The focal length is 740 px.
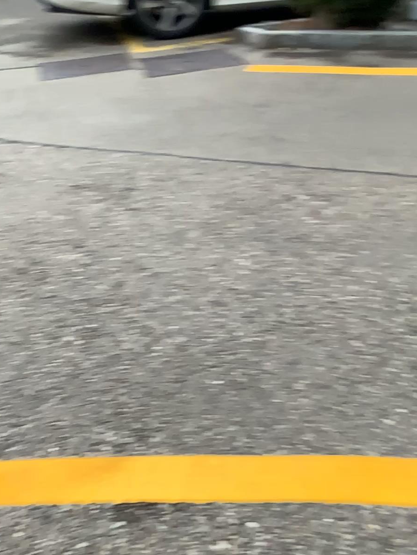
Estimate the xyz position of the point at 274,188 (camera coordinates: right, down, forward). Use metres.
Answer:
(0.29, -0.40, 3.32)

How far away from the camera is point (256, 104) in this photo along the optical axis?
4.46m

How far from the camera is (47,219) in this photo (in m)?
3.24

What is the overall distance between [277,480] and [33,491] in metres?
0.60

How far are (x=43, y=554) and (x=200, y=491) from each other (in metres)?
0.39

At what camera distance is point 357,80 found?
15.6 ft

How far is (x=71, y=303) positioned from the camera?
258 cm

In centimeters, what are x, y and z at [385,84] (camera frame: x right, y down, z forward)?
(108, -119, 464)

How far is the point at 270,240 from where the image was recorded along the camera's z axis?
288 cm

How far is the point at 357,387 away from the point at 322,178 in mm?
1511

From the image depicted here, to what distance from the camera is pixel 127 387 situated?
7.03 ft

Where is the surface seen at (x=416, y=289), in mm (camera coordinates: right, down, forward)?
(690, 41, 2484)

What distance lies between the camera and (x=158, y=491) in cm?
177

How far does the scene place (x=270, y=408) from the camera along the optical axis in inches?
79.4

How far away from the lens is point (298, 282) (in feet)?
8.47

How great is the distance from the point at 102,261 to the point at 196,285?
0.44 metres
